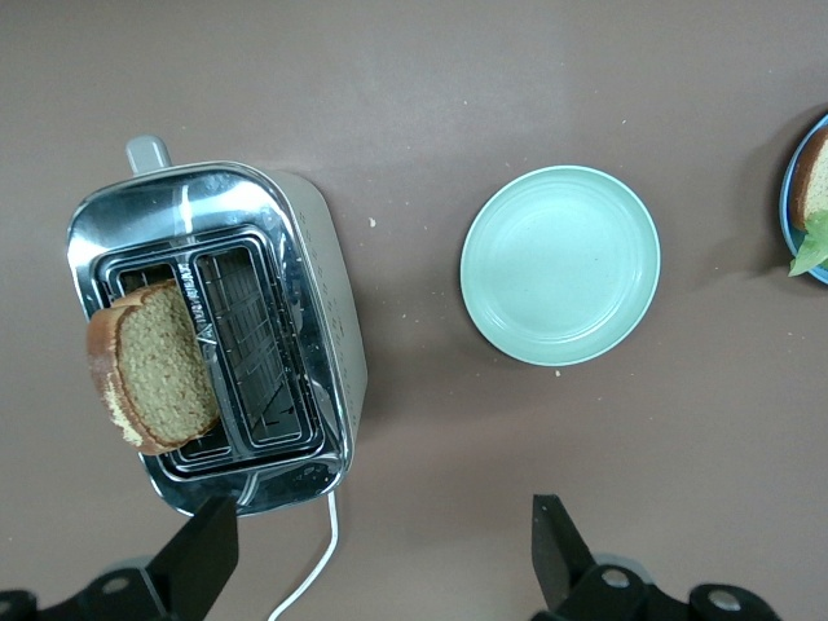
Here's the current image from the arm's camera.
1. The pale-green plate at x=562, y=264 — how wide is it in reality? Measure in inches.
7.9 inches.
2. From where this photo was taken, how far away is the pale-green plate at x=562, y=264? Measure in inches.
20.1 inches.
